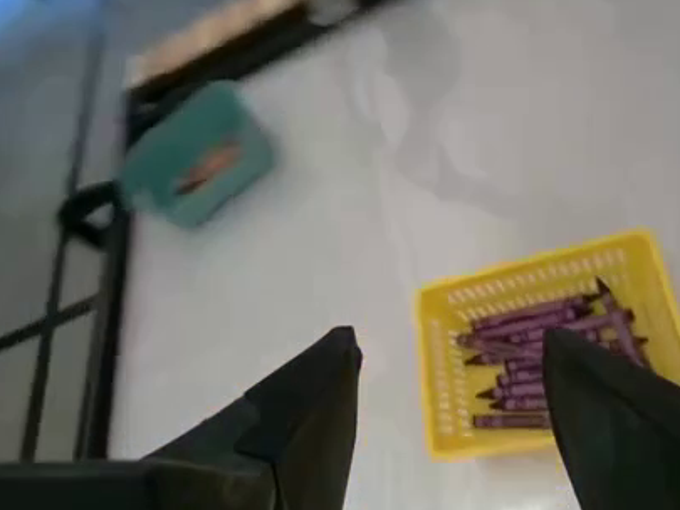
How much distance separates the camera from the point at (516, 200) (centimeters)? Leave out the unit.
39.9
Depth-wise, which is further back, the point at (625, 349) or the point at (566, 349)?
point at (625, 349)
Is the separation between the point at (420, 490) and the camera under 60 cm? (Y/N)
Y
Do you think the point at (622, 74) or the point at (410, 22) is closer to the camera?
point at (622, 74)
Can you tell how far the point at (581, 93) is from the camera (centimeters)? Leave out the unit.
41.6
